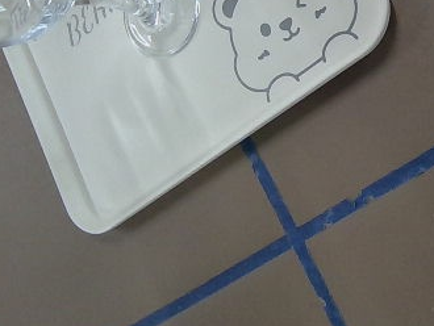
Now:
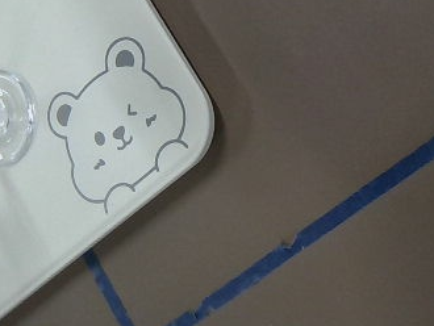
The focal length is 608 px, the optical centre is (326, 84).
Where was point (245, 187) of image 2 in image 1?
[415, 79]
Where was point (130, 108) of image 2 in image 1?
[299, 0]
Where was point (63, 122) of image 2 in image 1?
[229, 14]
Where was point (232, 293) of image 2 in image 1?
[394, 183]
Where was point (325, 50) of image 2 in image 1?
out of view
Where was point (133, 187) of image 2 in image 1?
[297, 77]
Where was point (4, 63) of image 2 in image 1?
out of view
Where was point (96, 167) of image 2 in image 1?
[260, 57]
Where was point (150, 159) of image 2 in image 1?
[317, 50]
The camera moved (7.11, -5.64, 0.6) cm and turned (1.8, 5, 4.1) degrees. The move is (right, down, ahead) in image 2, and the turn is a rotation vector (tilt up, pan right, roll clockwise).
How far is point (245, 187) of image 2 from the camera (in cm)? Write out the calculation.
Match in image 1: (415, 79)
Lens distortion: small
Without the rotation = (415, 79) rotated by (-1.8, -5, -4.1) degrees = (362, 94)
Disparity in x = 362 - 245 = 117 px
Pixels from centre = 362 - 326 = 36 px
Depth = (focal length * move right - pixels from centre * move ahead) / disparity = (608 * 7.11 - 36 * 0.6) / 117 = (4322.88 - 21.6) / 117 = 4301.28 / 117 = 36.8 cm
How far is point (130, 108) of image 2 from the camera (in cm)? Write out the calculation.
Match in image 1: (299, 0)
Lens distortion: small
Without the rotation = (299, 0) rotated by (-1.8, -5, -4.1) degrees = (240, 23)
Disparity in x = 240 - 130 = 110 px
Pixels from centre = 240 - 326 = -86 px
Depth = (focal length * move right - pixels from centre * move ahead) / disparity = (608 * 7.11 - (-86) * 0.6) / 110 = (4322.88 - (-51.6)) / 110 = 4374.48 / 110 = 39.8 cm
